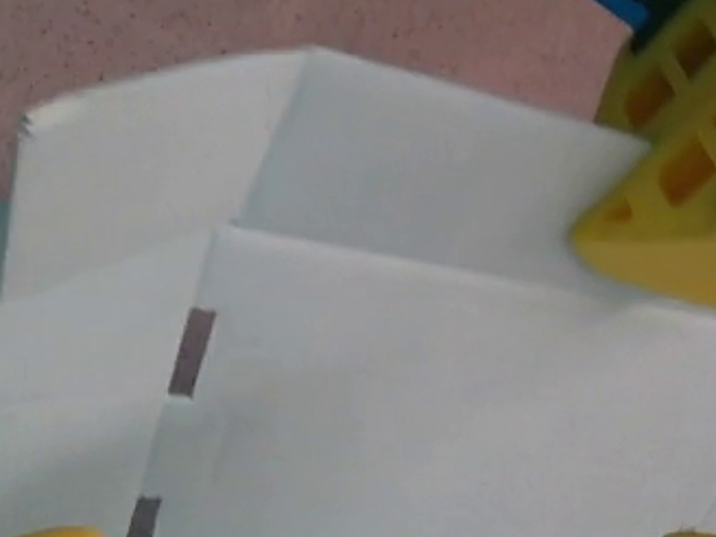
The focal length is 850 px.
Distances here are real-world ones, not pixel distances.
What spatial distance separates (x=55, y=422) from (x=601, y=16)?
56.4cm

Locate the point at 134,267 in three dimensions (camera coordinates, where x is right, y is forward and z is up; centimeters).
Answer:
(-3.7, 14.0, 0.0)

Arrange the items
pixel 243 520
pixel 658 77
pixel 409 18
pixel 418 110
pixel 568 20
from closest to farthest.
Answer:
pixel 418 110, pixel 658 77, pixel 243 520, pixel 409 18, pixel 568 20

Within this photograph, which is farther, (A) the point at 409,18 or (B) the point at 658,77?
(A) the point at 409,18

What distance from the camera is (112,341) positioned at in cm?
14.6

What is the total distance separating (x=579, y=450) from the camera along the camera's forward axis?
0.196 m

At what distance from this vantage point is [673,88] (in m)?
0.150

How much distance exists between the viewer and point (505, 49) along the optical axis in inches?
21.07

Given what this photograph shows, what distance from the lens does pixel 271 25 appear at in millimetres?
461

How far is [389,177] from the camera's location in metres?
0.143

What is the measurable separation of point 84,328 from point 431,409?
0.073 metres

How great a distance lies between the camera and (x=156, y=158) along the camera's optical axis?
0.401 ft

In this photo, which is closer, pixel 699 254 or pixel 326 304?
pixel 699 254

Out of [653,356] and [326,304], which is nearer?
[326,304]

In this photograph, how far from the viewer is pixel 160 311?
0.487 feet

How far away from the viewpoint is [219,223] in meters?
0.144

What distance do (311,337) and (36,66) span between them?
0.273 metres

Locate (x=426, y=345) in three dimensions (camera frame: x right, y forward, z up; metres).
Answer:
(0.014, 0.170, -0.015)

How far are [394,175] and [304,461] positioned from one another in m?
0.067

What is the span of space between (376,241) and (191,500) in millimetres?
66

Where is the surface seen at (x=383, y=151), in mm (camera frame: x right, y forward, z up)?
(4, 139, 19)

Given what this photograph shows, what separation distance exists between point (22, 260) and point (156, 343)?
3.5 centimetres

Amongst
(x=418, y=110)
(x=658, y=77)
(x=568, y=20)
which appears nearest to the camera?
(x=418, y=110)
